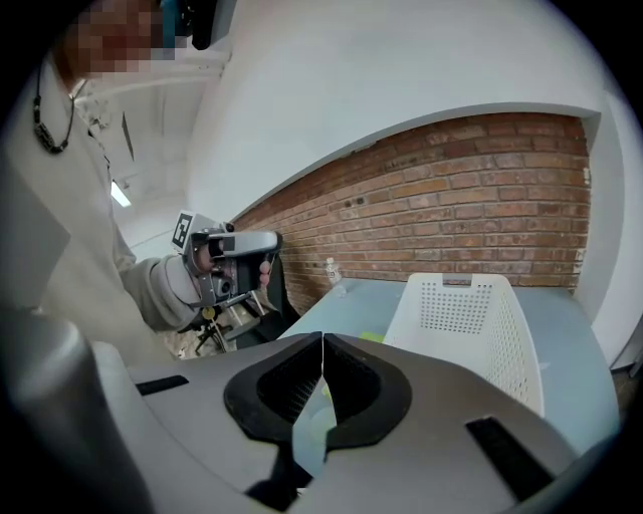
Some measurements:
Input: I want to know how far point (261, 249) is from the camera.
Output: 19.0 centimeters
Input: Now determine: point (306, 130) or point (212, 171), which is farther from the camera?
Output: point (212, 171)
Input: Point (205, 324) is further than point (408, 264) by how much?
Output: 96.3 centimeters
